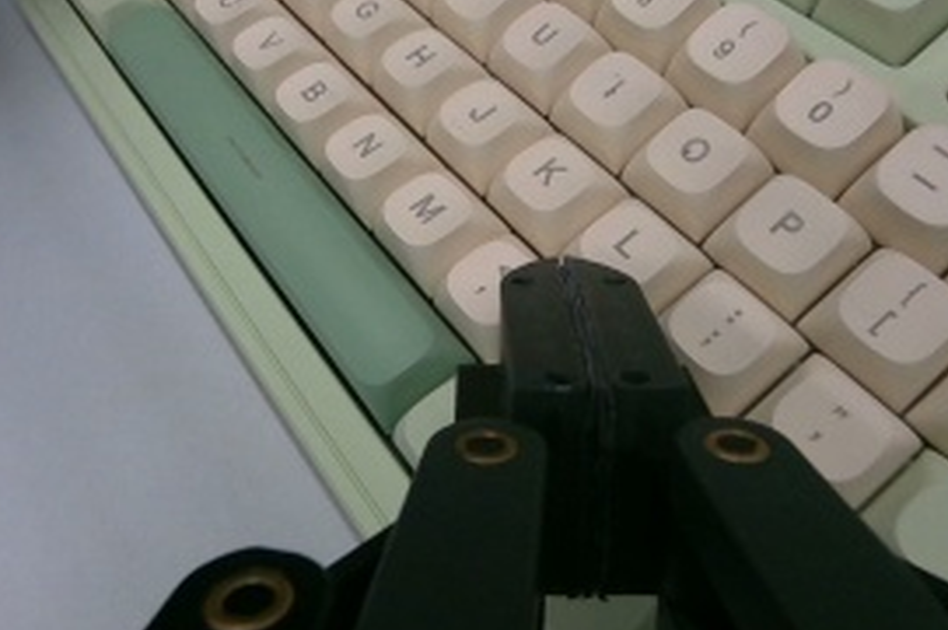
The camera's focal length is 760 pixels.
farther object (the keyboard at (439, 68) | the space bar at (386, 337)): keyboard
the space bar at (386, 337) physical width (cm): 2
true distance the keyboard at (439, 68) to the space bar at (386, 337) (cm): 5
